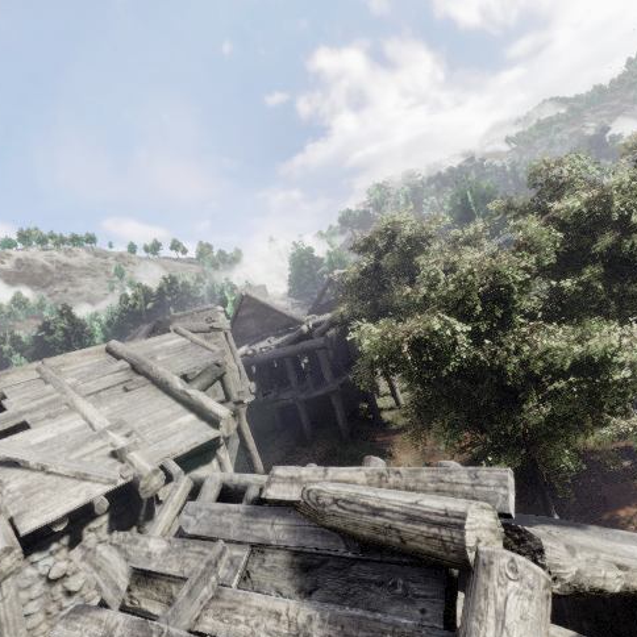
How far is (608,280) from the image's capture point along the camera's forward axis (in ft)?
39.6

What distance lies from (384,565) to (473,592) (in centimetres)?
90

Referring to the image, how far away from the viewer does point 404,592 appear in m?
3.28

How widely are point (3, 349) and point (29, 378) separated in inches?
2983

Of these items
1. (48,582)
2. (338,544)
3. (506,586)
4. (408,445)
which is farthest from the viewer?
(408,445)

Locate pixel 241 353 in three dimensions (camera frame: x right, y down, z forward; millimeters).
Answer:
(-4705, 2084, 25209)

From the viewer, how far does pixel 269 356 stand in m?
23.1

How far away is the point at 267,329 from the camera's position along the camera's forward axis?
2632 cm

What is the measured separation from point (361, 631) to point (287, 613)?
0.70 meters

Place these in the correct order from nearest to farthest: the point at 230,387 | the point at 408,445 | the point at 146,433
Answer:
the point at 146,433 → the point at 230,387 → the point at 408,445

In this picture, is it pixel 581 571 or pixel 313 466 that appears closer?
pixel 581 571

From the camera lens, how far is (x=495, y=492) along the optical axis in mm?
3465

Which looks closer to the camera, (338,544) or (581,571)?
(581,571)

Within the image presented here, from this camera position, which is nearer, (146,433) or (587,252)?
(146,433)

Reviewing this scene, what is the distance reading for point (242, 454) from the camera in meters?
25.1

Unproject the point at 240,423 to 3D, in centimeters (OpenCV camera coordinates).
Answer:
(-264, 345, 1403)

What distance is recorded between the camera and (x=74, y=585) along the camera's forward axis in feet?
25.2

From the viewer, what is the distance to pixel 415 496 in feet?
11.1

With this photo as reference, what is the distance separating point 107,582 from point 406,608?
361 cm

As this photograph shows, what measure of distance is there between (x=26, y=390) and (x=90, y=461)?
404cm

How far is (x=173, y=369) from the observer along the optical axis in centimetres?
1261

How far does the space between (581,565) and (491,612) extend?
1.09 m

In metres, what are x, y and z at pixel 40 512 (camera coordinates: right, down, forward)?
(-4.93, 3.42, 7.38)
